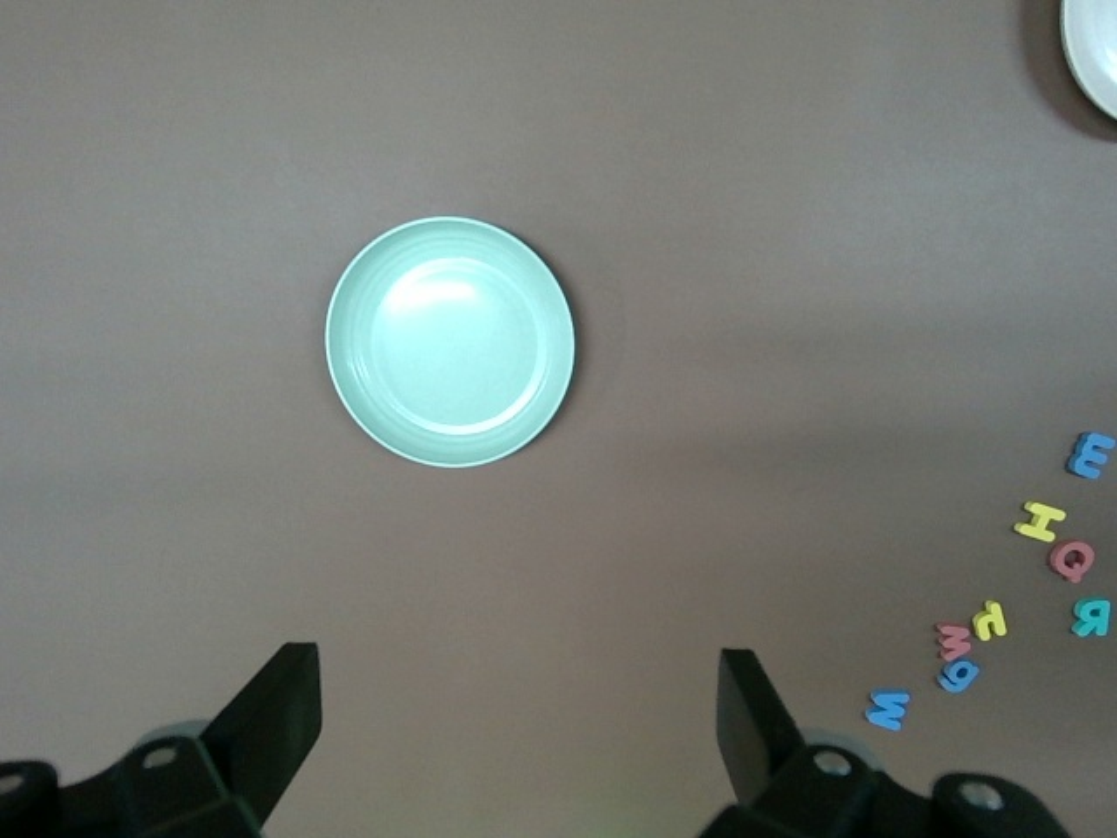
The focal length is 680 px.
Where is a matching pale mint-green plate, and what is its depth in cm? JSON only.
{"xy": [447, 322], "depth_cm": 55.5}
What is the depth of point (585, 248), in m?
0.545
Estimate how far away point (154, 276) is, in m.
0.556
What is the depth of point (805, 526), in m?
0.593
